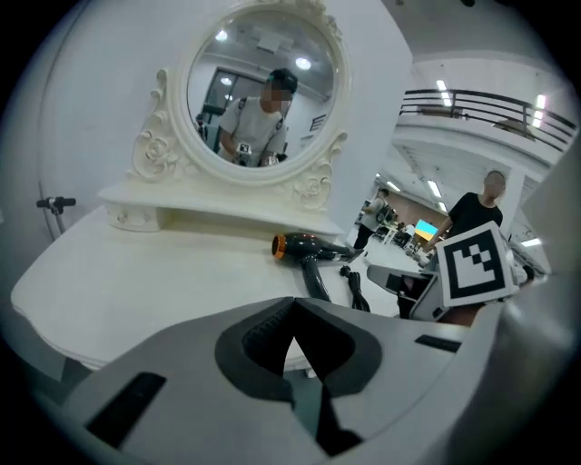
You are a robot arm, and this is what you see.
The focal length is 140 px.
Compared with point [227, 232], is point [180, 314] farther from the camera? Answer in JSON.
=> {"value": false}
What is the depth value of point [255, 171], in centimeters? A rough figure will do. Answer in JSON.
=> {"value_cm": 38}
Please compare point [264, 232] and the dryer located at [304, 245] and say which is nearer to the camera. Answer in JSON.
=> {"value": "dryer located at [304, 245]"}
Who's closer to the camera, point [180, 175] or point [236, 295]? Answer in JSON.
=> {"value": "point [236, 295]"}
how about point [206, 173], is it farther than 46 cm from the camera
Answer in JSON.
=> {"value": false}
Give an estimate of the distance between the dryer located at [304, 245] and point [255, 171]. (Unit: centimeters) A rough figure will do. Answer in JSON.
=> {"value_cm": 26}
